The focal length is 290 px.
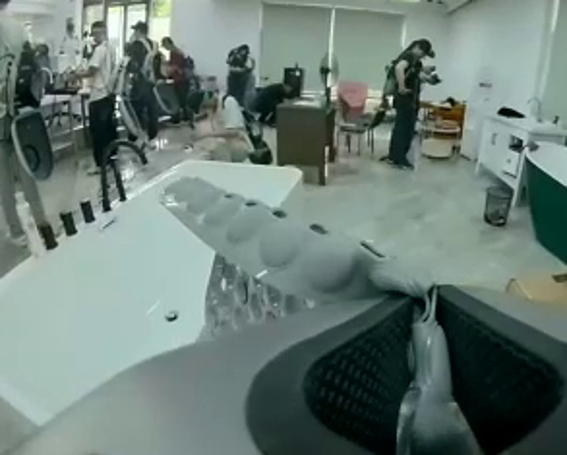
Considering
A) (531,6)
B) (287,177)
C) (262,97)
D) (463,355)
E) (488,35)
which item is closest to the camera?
(463,355)

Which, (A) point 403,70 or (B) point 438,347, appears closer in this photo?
(B) point 438,347

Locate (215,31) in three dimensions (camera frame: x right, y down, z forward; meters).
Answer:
(-1.434, -3.225, 4.682)

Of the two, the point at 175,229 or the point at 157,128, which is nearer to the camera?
the point at 175,229

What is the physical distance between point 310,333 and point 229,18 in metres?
5.75

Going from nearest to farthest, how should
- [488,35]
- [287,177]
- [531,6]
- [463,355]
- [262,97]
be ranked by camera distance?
1. [463,355]
2. [287,177]
3. [531,6]
4. [488,35]
5. [262,97]

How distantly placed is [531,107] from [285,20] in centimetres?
416.3

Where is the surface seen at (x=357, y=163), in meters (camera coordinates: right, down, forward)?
(0.818, -0.726, 3.305)

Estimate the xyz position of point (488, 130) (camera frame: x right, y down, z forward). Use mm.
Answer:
(2171, -998, 2510)

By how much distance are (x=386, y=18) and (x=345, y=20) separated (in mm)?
712

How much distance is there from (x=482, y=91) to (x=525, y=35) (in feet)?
3.18

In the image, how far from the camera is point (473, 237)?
186.1 cm

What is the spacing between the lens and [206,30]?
4702 mm

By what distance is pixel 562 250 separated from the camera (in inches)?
55.60

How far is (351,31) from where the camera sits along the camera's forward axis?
13.659 ft

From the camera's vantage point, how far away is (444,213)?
2.20m

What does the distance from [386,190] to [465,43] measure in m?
3.31

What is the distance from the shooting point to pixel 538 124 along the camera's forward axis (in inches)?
72.60

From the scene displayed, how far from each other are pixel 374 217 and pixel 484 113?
2183 mm

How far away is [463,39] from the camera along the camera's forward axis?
3.49 m

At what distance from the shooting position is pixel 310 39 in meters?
4.39

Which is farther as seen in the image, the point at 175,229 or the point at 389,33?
the point at 389,33

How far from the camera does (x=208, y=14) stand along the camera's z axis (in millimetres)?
4567
